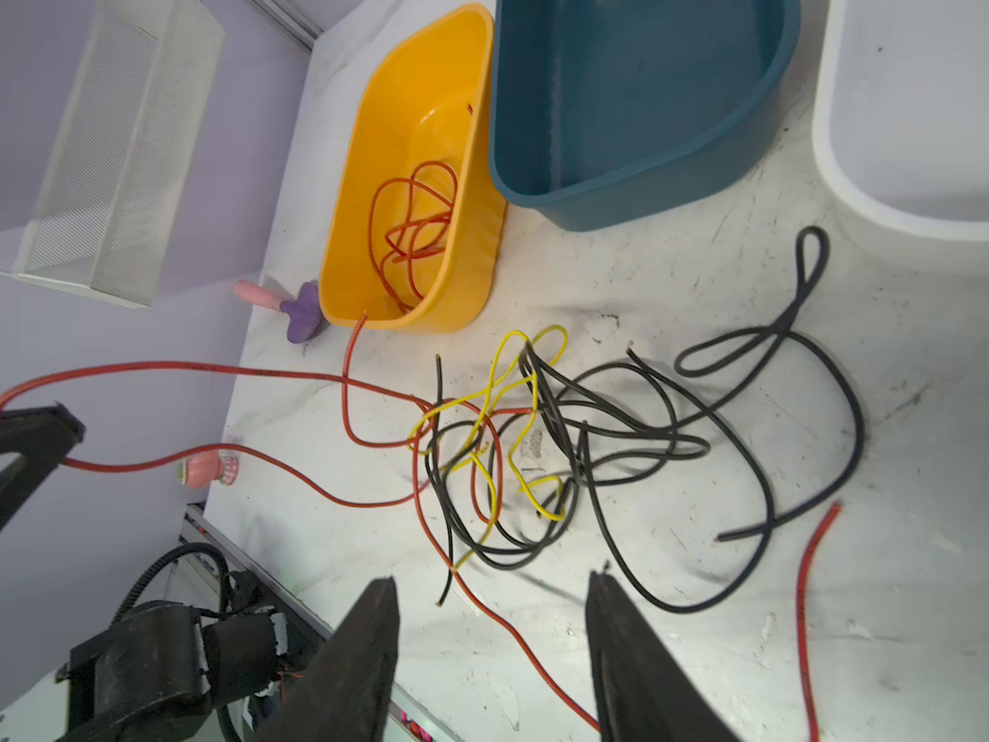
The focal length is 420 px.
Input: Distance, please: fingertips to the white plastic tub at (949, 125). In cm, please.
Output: 27.2 centimetres
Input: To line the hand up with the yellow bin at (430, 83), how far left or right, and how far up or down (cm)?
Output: left 4.8 centimetres / up 12.7 centimetres
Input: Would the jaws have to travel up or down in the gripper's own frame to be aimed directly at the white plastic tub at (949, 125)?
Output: up
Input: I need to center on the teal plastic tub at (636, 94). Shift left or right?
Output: right
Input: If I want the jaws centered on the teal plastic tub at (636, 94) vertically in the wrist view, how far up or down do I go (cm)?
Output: up 11.1 centimetres
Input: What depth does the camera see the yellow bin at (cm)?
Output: 39.4 centimetres
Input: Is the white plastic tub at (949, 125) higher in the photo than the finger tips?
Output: yes
